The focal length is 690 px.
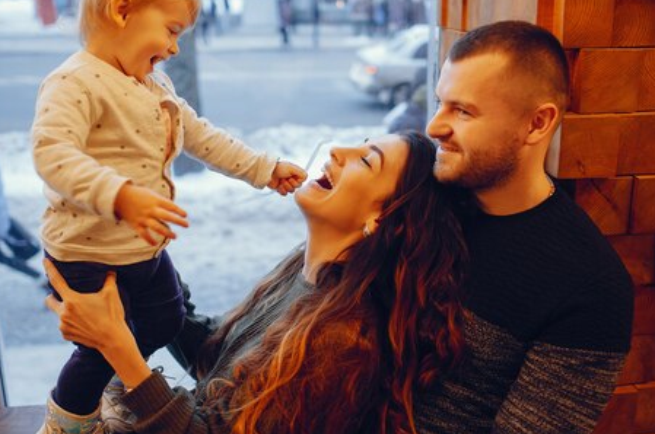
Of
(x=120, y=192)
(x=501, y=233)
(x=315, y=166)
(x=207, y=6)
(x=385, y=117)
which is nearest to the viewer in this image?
(x=120, y=192)

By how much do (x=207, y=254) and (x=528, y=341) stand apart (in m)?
2.07

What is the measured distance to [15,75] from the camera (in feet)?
7.62

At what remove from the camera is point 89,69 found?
1221 millimetres

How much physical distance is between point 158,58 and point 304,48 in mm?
1573

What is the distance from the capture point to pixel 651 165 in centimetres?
135

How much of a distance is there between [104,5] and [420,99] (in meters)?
1.38

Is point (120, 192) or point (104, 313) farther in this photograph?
point (104, 313)

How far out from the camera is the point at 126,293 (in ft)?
4.47

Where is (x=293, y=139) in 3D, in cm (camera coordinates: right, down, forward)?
(-15, -35, 310)

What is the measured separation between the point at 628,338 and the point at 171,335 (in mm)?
909

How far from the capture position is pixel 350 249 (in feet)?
4.50

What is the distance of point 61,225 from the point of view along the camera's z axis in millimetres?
1294

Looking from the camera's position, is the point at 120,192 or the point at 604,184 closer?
the point at 120,192

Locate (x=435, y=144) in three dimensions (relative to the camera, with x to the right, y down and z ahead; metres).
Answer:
(0.22, -0.15, 1.42)

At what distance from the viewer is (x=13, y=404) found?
2309mm

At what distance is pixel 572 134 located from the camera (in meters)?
1.30

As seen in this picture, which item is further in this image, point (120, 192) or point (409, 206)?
point (409, 206)

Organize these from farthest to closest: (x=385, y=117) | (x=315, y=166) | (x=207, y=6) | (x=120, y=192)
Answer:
(x=385, y=117), (x=207, y=6), (x=315, y=166), (x=120, y=192)

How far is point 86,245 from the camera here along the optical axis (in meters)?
1.30

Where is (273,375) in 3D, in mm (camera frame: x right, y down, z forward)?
(-99, 288, 1252)

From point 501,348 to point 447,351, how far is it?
0.09 metres

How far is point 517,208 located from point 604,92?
0.28 metres
